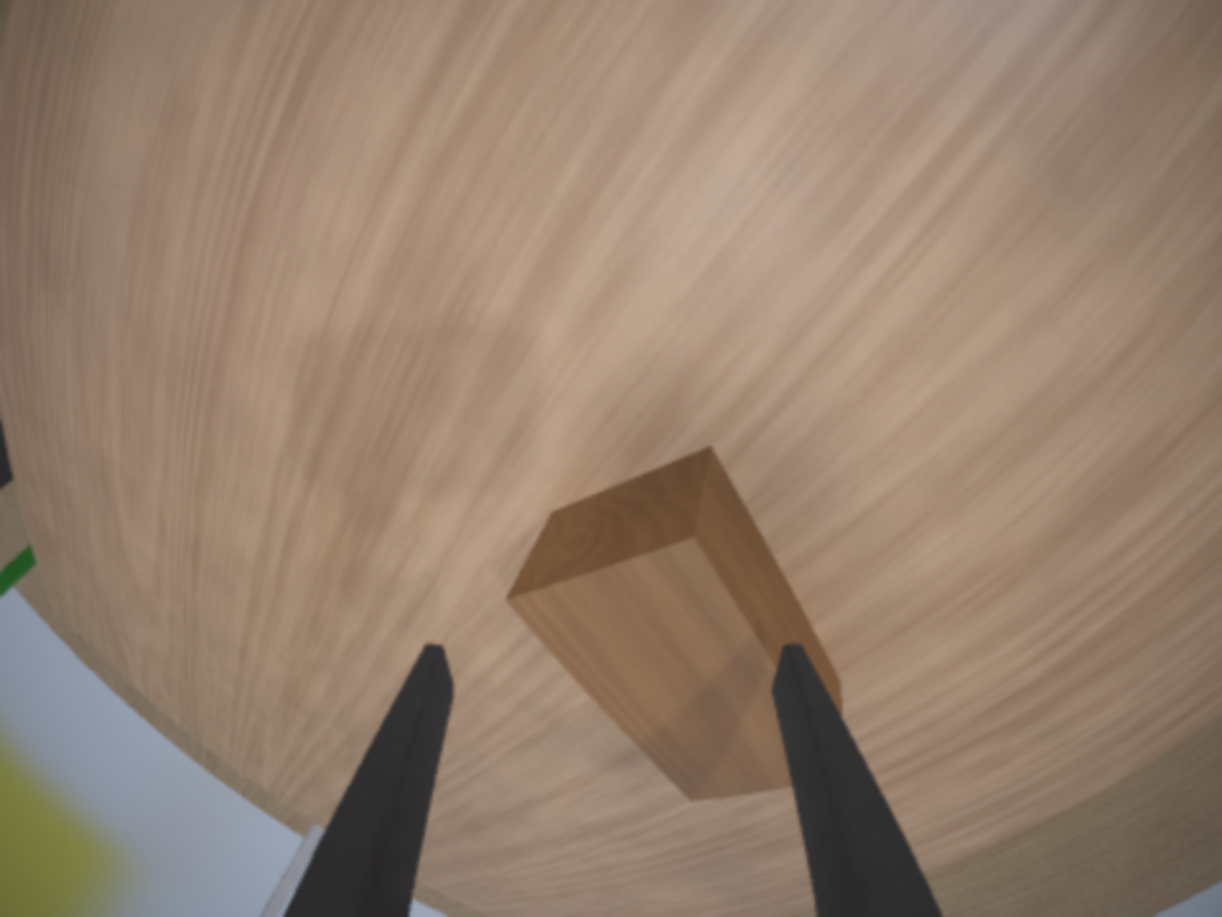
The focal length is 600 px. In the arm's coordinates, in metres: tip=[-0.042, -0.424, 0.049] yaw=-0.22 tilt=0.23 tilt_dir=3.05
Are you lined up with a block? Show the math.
Block: at (673, 622)
Where the gripper would land: (630, 614)
Error right in the image ≈ 0.010 m
Error up in the image ≈ -0.001 m
Image right, in the arm's axes = (cos(yaw), sin(yaw)) = (cos(-0.22), sin(-0.22)) = (0.976, -0.218)
Image up, in the arm's axes = (-sin(yaw), cos(yaw)) = (0.218, 0.976)
Move = error right × image right + error up × image up = 0.010 × (0.976, -0.218) + (-0.001) × (0.218, 0.976) = (0.010, -0.003) m
New position = tip + move = (-0.042, -0.424) + (0.010, -0.003) = (-0.032, -0.427) m
Distance to move = √(0.010² + (-0.003)²) = 0.010 m
Lined up (within 0.02 m)? 0.010 < 0.02, so yes
